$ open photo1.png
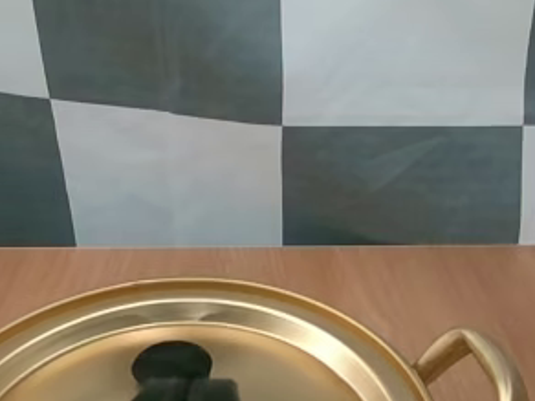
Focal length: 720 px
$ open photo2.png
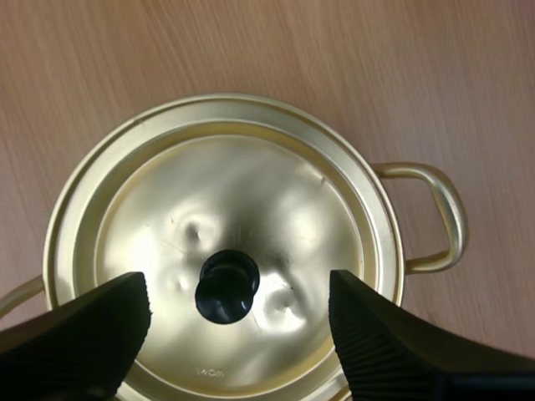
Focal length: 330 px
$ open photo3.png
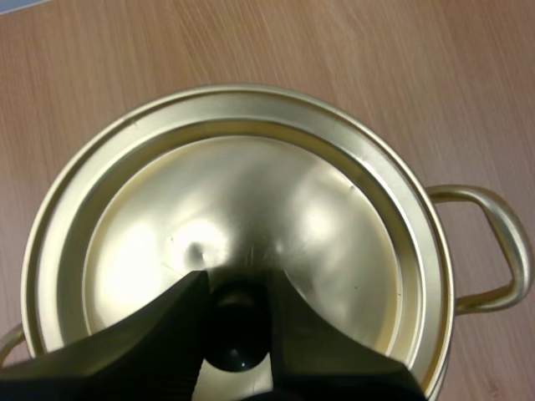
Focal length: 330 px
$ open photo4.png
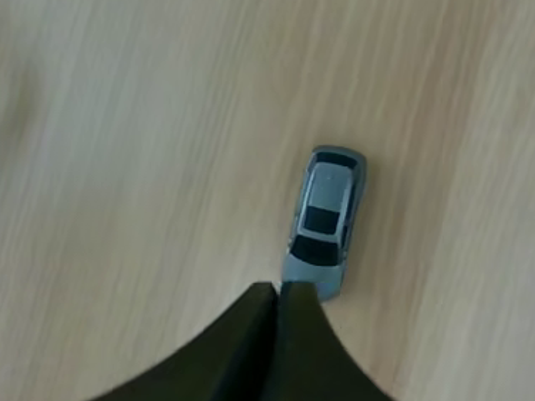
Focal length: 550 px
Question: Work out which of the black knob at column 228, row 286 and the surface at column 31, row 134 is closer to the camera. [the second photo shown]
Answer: the black knob at column 228, row 286

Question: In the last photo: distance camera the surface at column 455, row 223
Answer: 244 millimeters

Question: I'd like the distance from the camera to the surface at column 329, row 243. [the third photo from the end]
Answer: 164 millimeters

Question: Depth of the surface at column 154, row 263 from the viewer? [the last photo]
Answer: 266 millimeters

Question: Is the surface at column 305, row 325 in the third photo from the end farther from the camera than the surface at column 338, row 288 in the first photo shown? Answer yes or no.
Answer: no

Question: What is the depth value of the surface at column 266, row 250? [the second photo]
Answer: 164 millimeters

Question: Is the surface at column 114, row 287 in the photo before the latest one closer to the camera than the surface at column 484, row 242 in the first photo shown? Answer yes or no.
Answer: yes

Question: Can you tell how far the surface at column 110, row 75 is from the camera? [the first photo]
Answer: 460 millimeters

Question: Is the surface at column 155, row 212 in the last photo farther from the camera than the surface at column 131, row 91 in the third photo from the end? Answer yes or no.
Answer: yes

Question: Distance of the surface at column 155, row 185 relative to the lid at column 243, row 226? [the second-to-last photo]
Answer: 43 millimeters

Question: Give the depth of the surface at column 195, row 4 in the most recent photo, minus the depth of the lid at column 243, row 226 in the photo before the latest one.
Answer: 114 millimeters

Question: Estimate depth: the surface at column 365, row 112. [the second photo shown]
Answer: 225 millimeters

